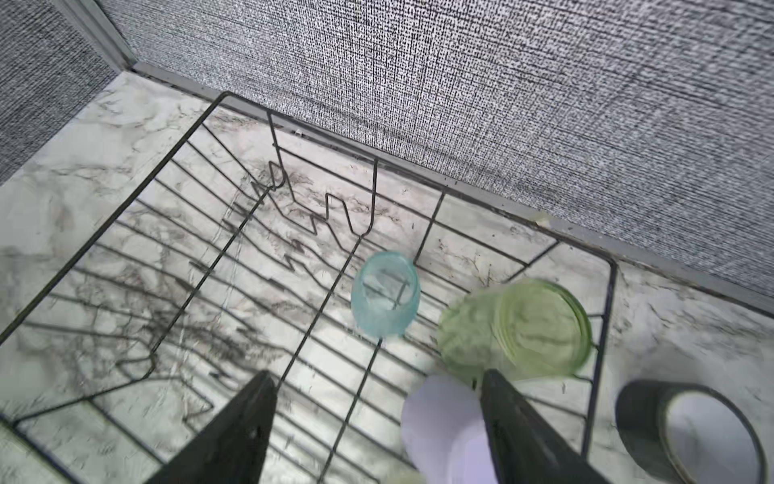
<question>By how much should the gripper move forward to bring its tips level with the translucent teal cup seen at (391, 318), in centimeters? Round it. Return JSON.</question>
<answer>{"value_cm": 11}</answer>
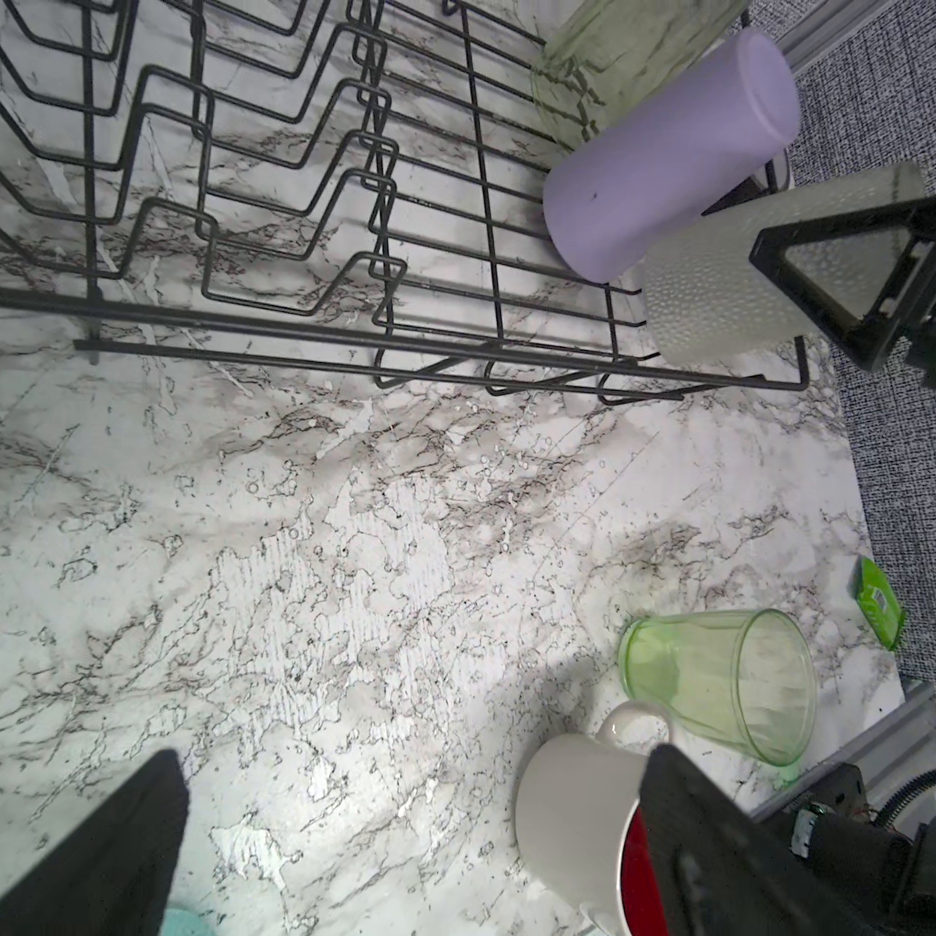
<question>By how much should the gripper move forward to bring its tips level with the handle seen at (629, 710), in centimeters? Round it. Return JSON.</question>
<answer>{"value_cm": 17}</answer>
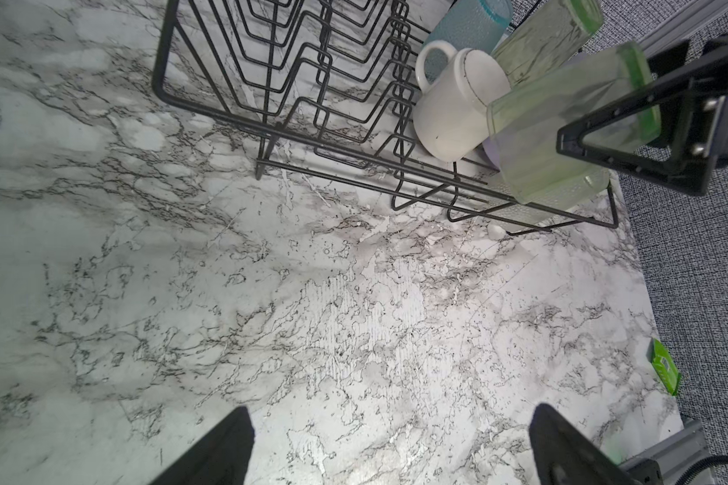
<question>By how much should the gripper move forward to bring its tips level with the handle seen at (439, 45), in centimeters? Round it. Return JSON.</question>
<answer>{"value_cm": 30}</answer>
